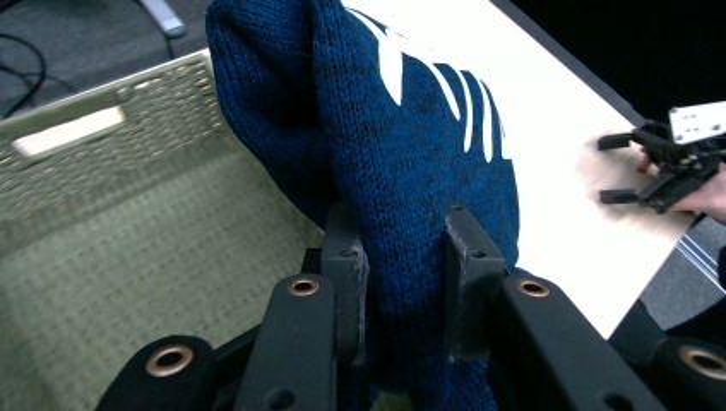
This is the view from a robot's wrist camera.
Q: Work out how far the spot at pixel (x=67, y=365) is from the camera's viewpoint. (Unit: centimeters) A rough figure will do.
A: 32 centimeters
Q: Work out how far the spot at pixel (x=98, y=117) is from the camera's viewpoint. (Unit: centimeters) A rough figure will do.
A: 43 centimeters
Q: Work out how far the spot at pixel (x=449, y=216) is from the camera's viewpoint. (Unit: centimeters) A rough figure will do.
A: 10 centimeters
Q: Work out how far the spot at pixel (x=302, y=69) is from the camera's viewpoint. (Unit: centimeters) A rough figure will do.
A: 9 centimeters
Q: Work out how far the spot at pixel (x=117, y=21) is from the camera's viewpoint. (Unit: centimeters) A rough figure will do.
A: 144 centimeters
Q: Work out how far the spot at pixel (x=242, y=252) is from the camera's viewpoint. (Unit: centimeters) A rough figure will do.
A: 39 centimeters
